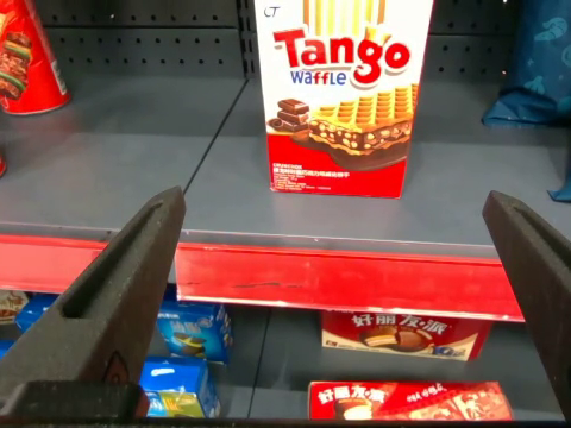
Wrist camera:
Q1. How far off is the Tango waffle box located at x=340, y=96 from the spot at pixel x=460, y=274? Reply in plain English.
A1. They're about 5.7 inches apart.

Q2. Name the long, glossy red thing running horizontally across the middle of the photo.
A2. The front edge strip of the shelf

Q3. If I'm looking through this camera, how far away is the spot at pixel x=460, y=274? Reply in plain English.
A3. The camera is 9.8 inches from the spot at pixel x=460, y=274.

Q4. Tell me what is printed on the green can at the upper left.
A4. The can is red; it shows a layered snack.

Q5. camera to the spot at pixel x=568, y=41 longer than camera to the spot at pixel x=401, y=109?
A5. yes

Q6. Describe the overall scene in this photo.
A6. A gripper with two dark jaws faces store-style shelves stocked with packaged snacks. A box stands upright on the upper grey shelf, with a red cylindrical can to its left and part of a blue package to its right. Below the red shelf edge, blue packages and red boxes sit on the lower shelf.

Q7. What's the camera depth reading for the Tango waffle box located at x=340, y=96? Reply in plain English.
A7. It's 10.5 inches away.

